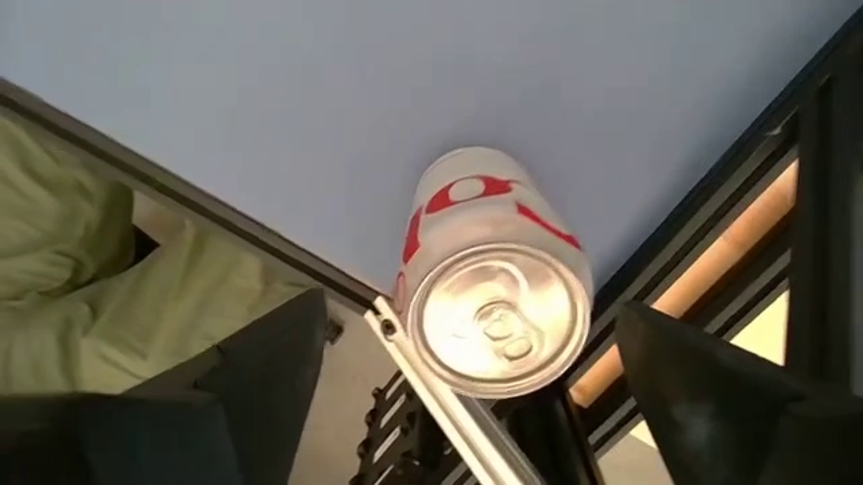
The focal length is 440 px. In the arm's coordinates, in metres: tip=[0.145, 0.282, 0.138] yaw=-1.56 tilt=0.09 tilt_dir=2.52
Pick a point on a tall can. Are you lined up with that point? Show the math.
Tall can: at (492, 294)
Spot straight below the gripper: (476, 276)
Offset right in the image ≈ 0.005 m
Offset up in the image ≈ -0.006 m
Image right, in the arm's axes = (cos(yaw), sin(yaw)) = (cos(-1.56), sin(-1.56)) = (0.011, -1.000)
Image up, in the arm's axes = (-sin(yaw), cos(yaw)) = (1.000, 0.011)
Move = offset right × image right + offset up × image up = 0.005 × (0.011, -1.000) + (-0.006) × (1.000, 0.011) = (-0.006, -0.005) m
Goal = tip + move = (0.145, 0.282) + (-0.006, -0.005) = (0.139, 0.277) m
Distance to move = √((-0.006)² + (-0.005)²) = 0.008 m
Lined up (within 0.02 m)? 0.008 < 0.02, so yes
